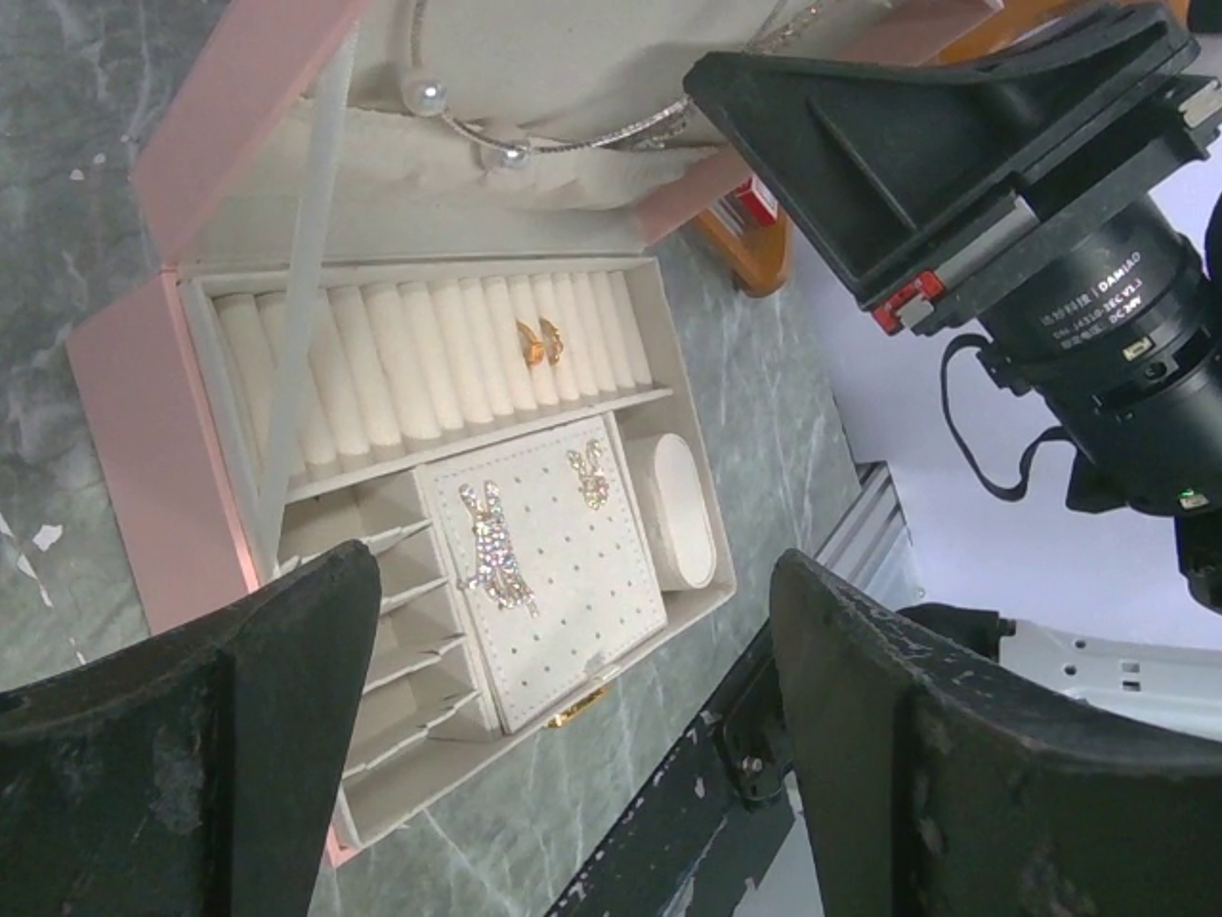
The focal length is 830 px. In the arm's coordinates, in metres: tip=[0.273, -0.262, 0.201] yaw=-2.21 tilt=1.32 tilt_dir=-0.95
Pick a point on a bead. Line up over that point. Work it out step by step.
Bead: at (424, 94)
Spot straight below the gripper: (135, 620)
Offset right in the image ≈ -0.004 m
Offset up in the image ≈ 0.129 m
Image right, in the arm's axes = (cos(yaw), sin(yaw)) = (cos(-2.21), sin(-2.21)) = (-0.597, -0.803)
Image up, in the arm's axes = (-sin(yaw), cos(yaw)) = (0.803, -0.597)
Move = offset right × image right + offset up × image up = -0.004 × (-0.597, -0.803) + 0.129 × (0.803, -0.597) = (0.106, -0.074) m
Goal = tip + move = (0.273, -0.262) + (0.106, -0.074) = (0.379, -0.336) m
Distance to move = √(0.106² + (-0.074)²) = 0.129 m
Lined up before the move (within 0.02 m)? 0.129 ≥ 0.02, so no
